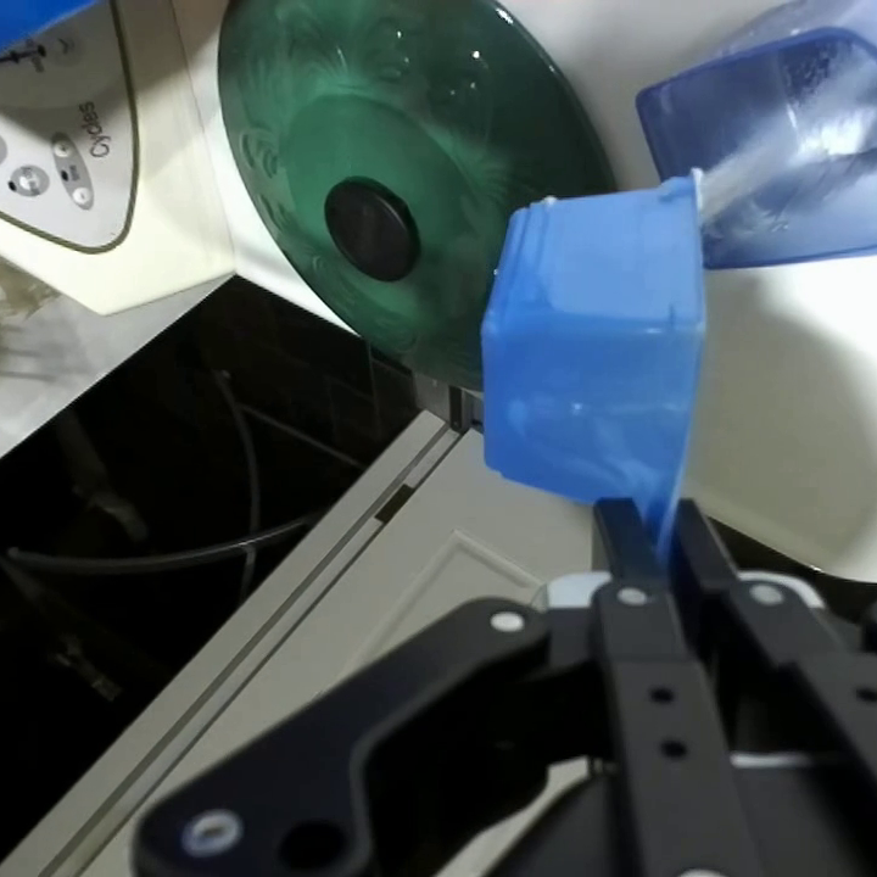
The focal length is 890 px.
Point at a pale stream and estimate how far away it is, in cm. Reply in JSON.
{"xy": [742, 172], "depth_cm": 26.6}
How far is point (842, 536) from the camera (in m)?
0.448
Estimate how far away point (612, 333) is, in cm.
15.5
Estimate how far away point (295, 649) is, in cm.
152.8
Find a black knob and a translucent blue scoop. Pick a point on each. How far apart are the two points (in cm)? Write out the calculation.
Black knob: pixel (373, 228), depth: about 42.6 cm
Translucent blue scoop: pixel (596, 329), depth: about 15.6 cm
Offset across the image: about 11.2 cm
Depth offset = 42.6 - 15.6 = 27.0 cm
Total distance = sqrt(offset across the image^2 + depth offset^2) = sqrt(11.2^2 + 27.0^2) = 29.2 cm
